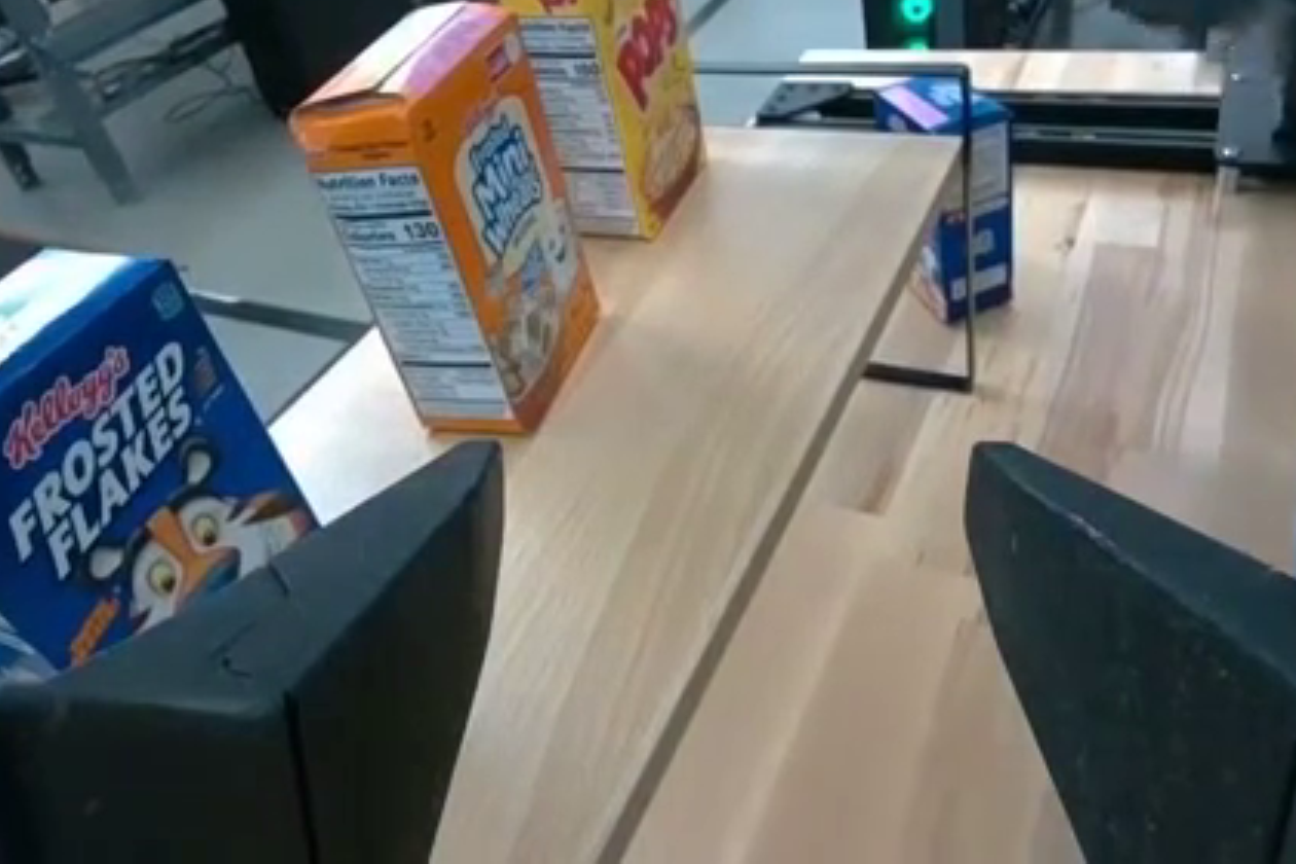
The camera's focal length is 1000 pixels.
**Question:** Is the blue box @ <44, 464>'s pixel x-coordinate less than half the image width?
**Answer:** Yes.

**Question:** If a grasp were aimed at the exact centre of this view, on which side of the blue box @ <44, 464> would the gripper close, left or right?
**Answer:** Right.

